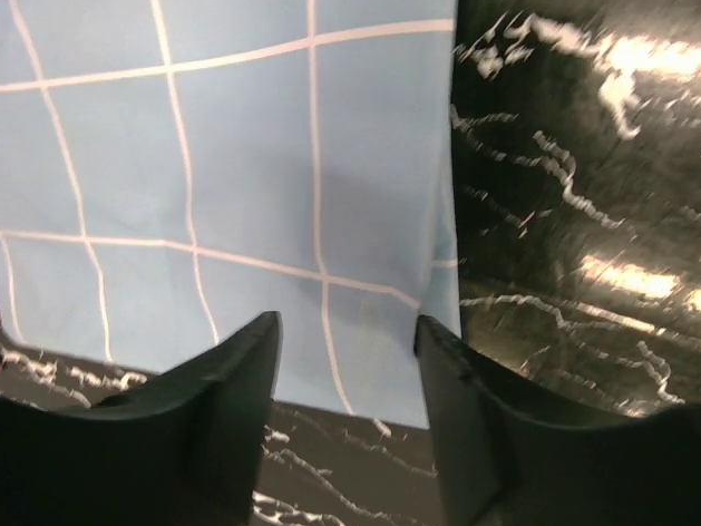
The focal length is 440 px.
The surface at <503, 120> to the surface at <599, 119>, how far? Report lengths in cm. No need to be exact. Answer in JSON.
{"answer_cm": 3}
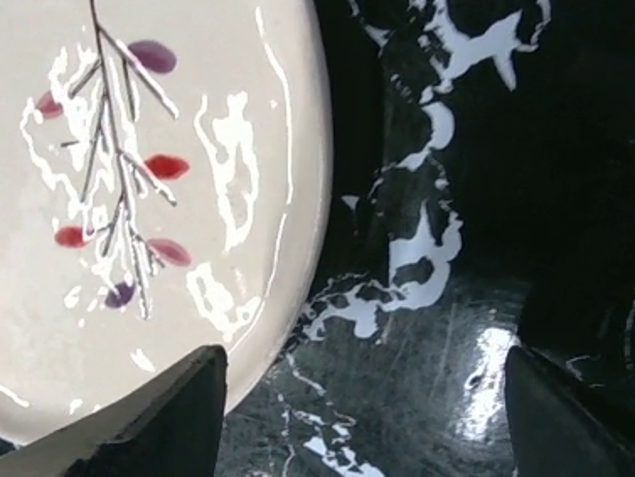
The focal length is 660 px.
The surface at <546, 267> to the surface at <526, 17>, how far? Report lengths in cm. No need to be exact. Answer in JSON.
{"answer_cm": 5}
